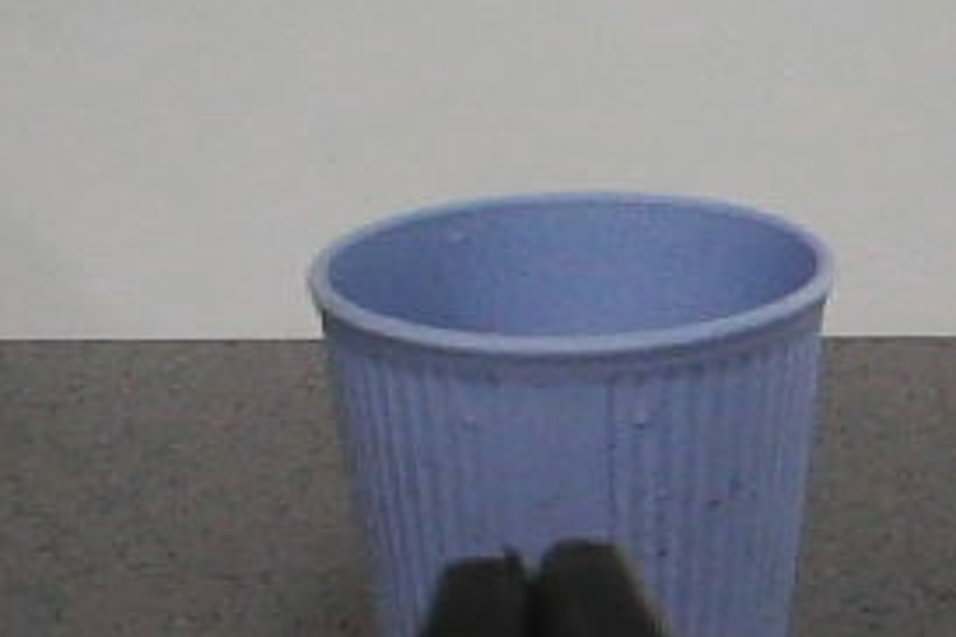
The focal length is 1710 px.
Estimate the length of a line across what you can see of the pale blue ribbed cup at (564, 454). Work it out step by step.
Physical size ≈ 7.1 cm
Endpoints: (341, 426), (803, 484)
Apparent size = √((803 − 341)² + (484 − 426)²) = 466 px
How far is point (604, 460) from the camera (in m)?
0.236
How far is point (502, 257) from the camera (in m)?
0.304
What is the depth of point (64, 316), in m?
0.564
